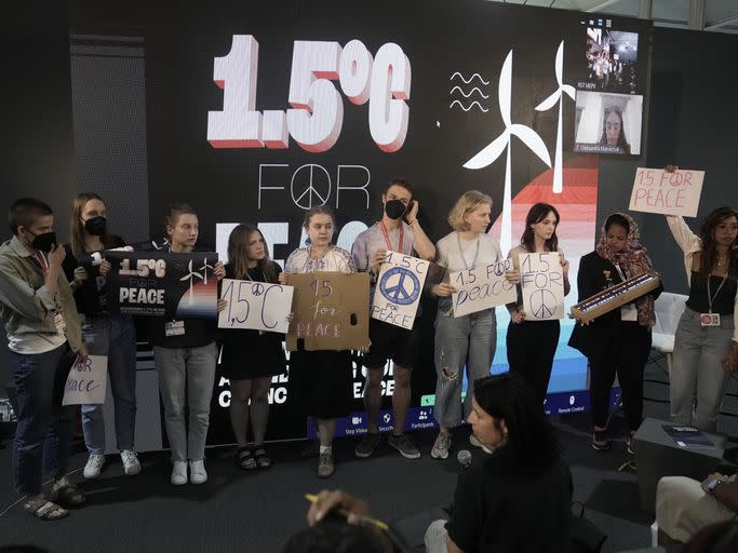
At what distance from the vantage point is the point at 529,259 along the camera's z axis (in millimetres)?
4191

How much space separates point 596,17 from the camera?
16.1 feet

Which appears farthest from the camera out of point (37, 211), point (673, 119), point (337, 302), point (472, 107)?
point (673, 119)

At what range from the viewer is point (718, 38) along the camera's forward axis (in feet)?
22.1

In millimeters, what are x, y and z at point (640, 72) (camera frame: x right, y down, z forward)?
(2081, -1564, 5050)

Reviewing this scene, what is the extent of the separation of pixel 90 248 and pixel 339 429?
6.77 ft

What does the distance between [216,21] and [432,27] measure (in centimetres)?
146

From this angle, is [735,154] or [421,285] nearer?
[421,285]

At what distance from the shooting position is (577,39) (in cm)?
489

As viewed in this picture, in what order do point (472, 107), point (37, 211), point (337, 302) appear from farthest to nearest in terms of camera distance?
1. point (472, 107)
2. point (337, 302)
3. point (37, 211)

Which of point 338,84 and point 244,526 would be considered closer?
point 244,526

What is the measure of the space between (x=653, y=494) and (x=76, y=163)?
3903mm

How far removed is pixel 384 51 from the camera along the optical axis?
14.5ft

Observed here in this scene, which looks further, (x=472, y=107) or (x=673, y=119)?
(x=673, y=119)

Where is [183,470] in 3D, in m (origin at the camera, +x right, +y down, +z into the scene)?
(-1.12, 1.17, 3.93)

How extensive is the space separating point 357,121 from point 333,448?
2249mm

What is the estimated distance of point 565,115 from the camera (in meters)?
4.93

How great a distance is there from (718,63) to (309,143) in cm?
484

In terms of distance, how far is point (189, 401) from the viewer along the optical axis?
3883mm

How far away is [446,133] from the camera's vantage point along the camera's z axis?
4.64 m

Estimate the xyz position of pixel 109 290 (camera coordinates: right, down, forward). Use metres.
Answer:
(-1.45, 0.08, 3.64)

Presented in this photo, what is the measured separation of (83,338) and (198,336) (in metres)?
0.65

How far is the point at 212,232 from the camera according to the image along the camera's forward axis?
4251 mm
